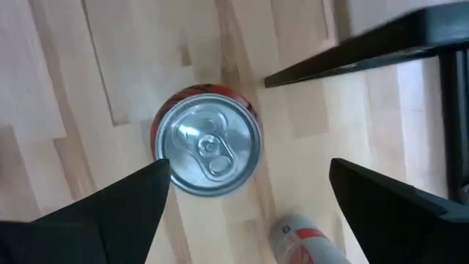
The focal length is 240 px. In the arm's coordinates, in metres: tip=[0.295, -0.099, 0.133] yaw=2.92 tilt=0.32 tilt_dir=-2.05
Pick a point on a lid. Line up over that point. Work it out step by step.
Lid: at (209, 138)
Going straight down, the gripper lands at: (250, 163)
Offset right in the image: about -0.022 m
Offset up in the image: about 0.014 m
Image right, in the arm's axes = (cos(yaw), sin(yaw)) = (cos(2.92), sin(2.92)) = (-0.976, 0.220)
Image up, in the arm's axes = (-sin(yaw), cos(yaw)) = (-0.220, -0.976)
Move = offset right * image right + offset up * image up = -0.022 * (-0.976, 0.220) + 0.014 * (-0.220, -0.976) = (0.018, -0.019) m
Goal = tip + move = (0.295, -0.099) + (0.018, -0.019) = (0.313, -0.118) m
Distance to move = sqrt(0.018^2 + (-0.019)^2) = 0.026 m
Lined up to begin with (within 0.02 m)? 0.026 >= 0.02, so no
